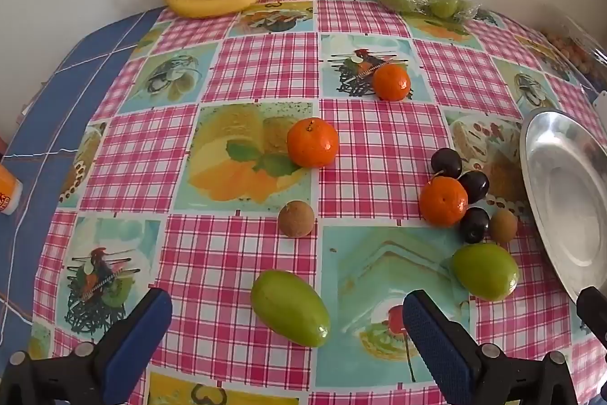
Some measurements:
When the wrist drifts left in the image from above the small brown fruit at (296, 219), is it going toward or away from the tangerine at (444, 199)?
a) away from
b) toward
a
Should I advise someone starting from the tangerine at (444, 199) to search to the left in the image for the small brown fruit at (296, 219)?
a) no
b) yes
b
